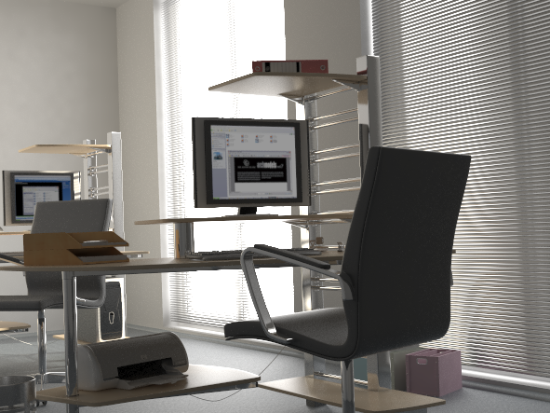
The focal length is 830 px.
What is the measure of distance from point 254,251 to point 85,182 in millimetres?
4027

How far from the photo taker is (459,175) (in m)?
2.54

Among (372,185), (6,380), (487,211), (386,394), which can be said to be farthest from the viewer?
(487,211)

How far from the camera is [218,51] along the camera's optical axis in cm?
649

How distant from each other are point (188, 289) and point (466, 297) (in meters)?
3.13

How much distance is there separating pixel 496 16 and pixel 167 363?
7.71 ft

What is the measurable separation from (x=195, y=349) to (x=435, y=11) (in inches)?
118

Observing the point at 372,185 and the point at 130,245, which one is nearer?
the point at 372,185

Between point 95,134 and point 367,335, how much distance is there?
5.88m

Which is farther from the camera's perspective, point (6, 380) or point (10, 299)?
point (10, 299)

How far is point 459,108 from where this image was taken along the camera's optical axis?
431 centimetres

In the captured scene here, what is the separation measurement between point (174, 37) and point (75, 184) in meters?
1.81

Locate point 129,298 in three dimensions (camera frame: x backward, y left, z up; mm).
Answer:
(-7741, 1338, -854)

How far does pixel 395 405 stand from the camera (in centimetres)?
317

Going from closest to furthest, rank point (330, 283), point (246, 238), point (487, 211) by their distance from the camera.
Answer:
point (487, 211) < point (330, 283) < point (246, 238)

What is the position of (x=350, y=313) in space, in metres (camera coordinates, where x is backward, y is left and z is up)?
(-2.29, -0.21, -0.30)

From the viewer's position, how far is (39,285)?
4703mm

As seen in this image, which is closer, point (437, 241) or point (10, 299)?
point (437, 241)

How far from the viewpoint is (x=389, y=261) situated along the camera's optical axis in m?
2.37

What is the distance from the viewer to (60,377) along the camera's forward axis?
4.44m

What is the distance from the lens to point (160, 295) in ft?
23.6

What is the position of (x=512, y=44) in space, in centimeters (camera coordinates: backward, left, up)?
(-401, -117, 80)

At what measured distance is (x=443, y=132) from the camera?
4.41 meters
